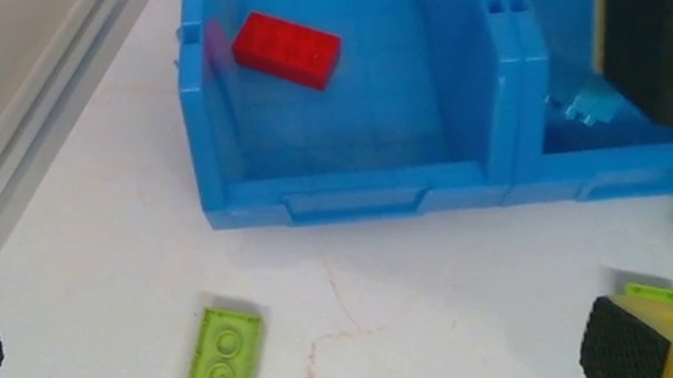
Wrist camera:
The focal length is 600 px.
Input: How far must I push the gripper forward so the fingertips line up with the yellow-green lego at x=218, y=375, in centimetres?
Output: 14.2 centimetres
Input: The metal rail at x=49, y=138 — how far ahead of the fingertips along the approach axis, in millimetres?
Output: 277 millimetres
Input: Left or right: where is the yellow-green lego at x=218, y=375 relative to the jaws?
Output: Left
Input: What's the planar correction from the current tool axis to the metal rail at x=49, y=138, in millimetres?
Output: 155 millimetres left and 119 millimetres down
